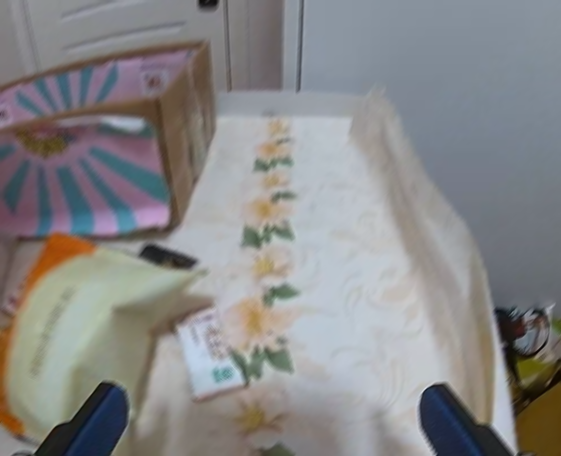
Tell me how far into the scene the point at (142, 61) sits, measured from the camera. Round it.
That's 0.31 m.
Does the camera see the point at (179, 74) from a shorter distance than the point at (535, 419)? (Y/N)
Y
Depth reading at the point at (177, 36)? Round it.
It's 1.01 m away.
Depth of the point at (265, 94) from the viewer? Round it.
Estimated at 0.36 m.
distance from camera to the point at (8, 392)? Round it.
Roughly 0.11 m.
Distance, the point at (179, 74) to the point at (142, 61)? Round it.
0.13 m
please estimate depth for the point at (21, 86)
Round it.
Its depth is about 0.31 m.
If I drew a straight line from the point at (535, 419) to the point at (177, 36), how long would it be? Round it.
The distance is about 1.46 m.
